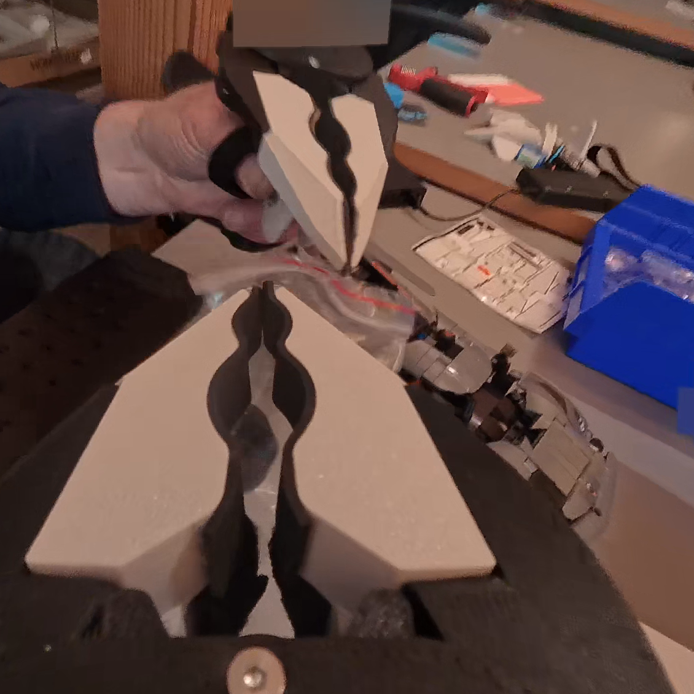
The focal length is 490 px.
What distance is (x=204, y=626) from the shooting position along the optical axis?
25.3 cm

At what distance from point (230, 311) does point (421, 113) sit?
722mm

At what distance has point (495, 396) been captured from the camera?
0.38m

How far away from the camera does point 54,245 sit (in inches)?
19.59

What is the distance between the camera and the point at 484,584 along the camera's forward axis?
67 millimetres

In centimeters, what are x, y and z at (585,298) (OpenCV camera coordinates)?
(20.9, -4.4, 49.6)

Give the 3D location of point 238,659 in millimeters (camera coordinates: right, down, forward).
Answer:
(-12, 32, 51)

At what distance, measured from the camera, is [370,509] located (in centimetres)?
7.3

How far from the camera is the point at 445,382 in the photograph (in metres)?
0.34

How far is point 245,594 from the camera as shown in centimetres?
27.0

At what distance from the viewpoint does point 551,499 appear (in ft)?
1.09

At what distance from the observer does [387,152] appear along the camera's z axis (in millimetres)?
231

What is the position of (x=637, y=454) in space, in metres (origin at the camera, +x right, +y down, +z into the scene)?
(0.228, 0.087, 0.451)

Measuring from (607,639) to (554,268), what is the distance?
1.985 feet
